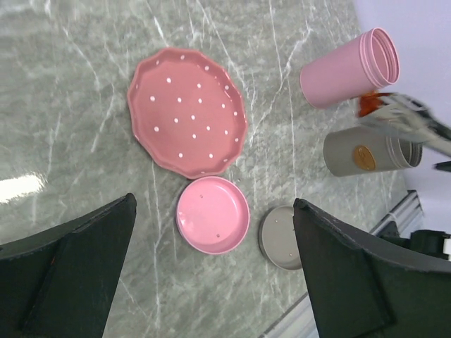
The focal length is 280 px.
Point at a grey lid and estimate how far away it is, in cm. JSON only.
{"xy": [277, 243], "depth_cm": 48.9}
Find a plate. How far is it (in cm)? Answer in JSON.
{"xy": [190, 122], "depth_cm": 41.8}
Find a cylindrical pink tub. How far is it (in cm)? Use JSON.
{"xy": [362, 66], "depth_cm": 48.5}
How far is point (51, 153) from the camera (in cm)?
31.9
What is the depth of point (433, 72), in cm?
72.9
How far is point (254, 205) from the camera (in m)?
0.48
